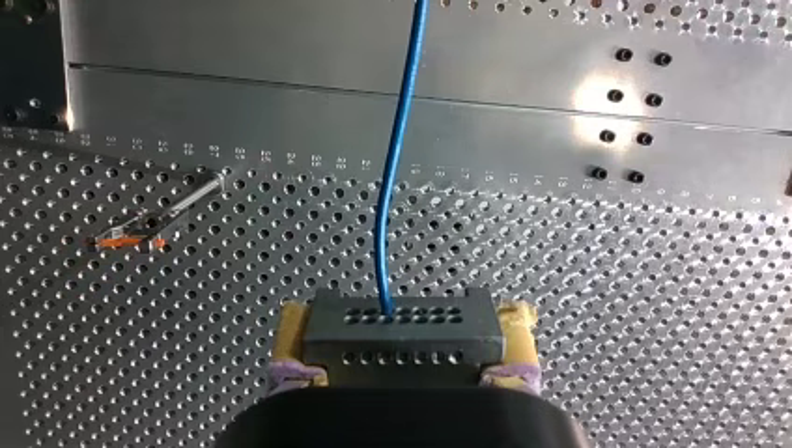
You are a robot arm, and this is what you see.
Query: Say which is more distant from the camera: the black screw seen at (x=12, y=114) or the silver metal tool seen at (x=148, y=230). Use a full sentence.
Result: Given the black screw seen at (x=12, y=114) and the silver metal tool seen at (x=148, y=230), the farther one from the lens is the black screw.
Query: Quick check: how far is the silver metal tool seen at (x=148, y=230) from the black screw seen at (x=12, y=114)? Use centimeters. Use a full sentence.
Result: The direct distance between the silver metal tool seen at (x=148, y=230) and the black screw seen at (x=12, y=114) works out to 20.7 cm.
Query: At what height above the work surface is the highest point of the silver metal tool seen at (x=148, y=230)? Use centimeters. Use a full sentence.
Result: The top of the silver metal tool seen at (x=148, y=230) is 16.1 cm above the work surface.
